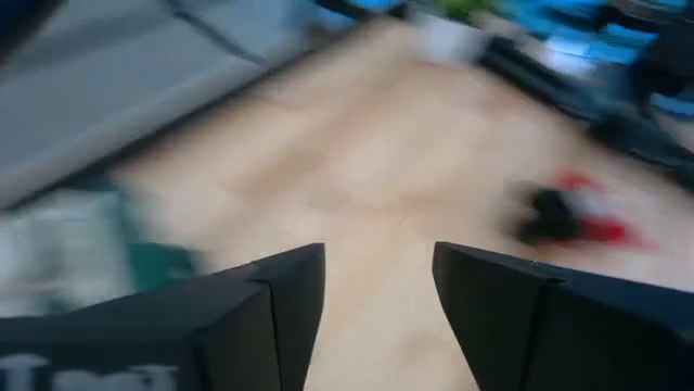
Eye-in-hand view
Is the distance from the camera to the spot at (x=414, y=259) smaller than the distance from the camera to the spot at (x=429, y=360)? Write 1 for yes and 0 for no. 0
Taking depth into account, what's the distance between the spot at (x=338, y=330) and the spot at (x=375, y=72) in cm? 32.5
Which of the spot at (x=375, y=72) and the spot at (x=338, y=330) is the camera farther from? spot at (x=375, y=72)
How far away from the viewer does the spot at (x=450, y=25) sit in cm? 46.0
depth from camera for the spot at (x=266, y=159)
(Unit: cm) 34.0
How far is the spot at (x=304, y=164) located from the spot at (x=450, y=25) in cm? 28.7
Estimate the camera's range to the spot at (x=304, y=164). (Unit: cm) 34.7
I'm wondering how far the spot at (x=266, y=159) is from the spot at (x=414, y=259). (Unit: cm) 16.9
